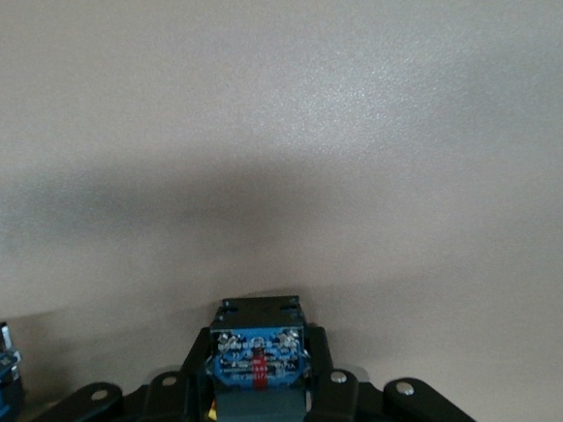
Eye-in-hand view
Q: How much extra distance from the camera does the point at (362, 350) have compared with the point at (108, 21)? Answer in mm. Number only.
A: 22
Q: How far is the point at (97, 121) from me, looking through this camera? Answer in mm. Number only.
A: 149
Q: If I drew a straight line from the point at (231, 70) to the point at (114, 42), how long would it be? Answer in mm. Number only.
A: 46
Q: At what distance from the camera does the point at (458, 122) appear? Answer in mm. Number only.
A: 151
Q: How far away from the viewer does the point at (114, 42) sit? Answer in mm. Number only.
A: 145
